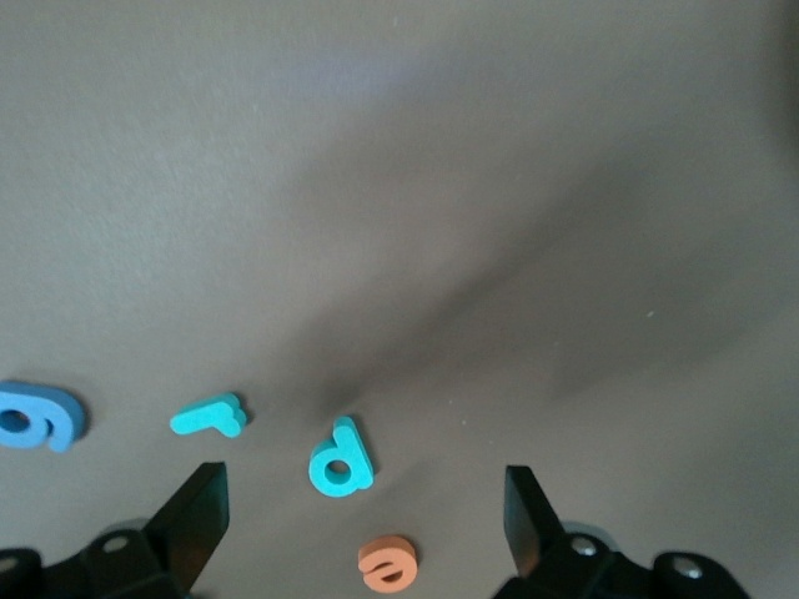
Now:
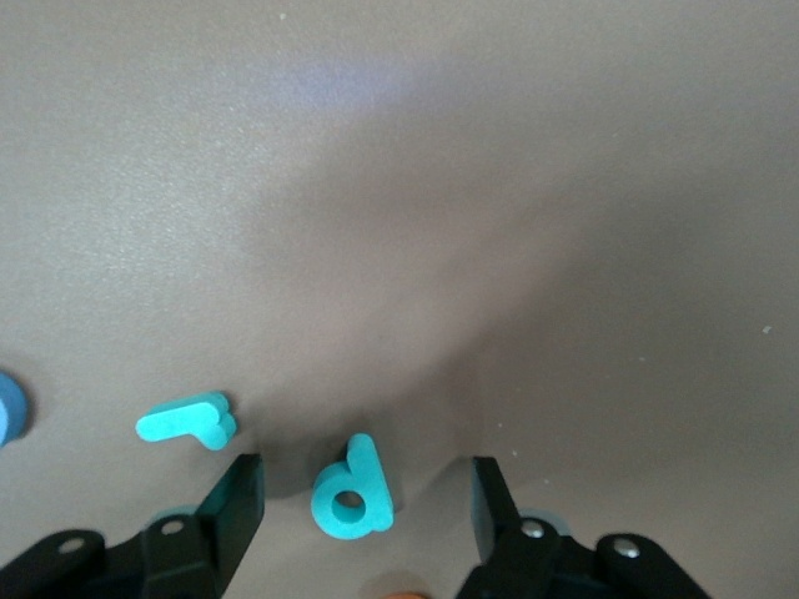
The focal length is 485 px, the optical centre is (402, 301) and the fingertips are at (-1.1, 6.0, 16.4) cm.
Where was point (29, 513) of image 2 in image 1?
[93, 497]
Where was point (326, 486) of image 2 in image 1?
[319, 457]
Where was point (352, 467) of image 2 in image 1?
[338, 442]
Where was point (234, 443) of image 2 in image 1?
[246, 430]
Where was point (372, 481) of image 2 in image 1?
[354, 452]
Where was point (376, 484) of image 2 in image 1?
[358, 454]
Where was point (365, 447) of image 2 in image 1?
[347, 426]
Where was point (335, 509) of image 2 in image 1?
[327, 475]
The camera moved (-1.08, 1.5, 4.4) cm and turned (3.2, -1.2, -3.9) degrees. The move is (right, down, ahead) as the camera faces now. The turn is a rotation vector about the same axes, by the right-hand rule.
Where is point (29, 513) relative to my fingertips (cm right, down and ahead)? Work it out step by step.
Same point in image 1: (93, 497)
Lens distortion: small
Without the rotation = (93, 497) rotated by (-3.2, 1.2, 3.9) degrees = (87, 505)
Shift in x = 87 - 29 = 58 px
Pixels from centre = 87 - 402 = -315 px
Depth = (focal length * move right - pixels from centre * move ahead) / shift = (485 * (-1.08) - (-315) * 4.4) / 58 = (-523.8 - (-1386)) / 58 = 862.2 / 58 = 14.9 cm
Right of the camera ≈ -11.6 cm
Down from the camera ≈ 6.6 cm
From the fingertips = (right, down, depth) - fingertips = (-11.6, 6.6, 14.9) - (-1.1, 6.0, 16.4) = (-10.5, 0.6, -1.5) cm
Between the fingers? no
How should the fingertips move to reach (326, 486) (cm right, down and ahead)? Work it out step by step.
Same point in image 1: (319, 457)
Lens distortion: small
Without the rotation = (319, 457) rotated by (-3.2, 1.2, 3.9) degrees = (316, 481)
Shift in x = 316 - 326 = -10 px
Pixels from centre = 316 - 402 = -86 px
Depth = (focal length * move right - pixels from centre * move ahead) / shift = (485 * (-1.08) - (-86) * 4.4) / (-10) = (-523.8 - (-378.4)) / (-10) = -145.4 / (-10) = 14.5 cm
Right of the camera = (x - centre x) * depth / focal length = (326 - 402) * 14.5 / 485 = -2.3 cm
Down from the camera = (y - centre y) * depth / focal length = (486 - 301) * 14.5 / 485 = 5.5 cm
From the fingertips = (right, down, depth) - fingertips = (-2.3, 5.5, 14.5) - (-1.1, 6.0, 16.4) = (-1.2, -0.5, -1.9) cm
Between the fingers? yes
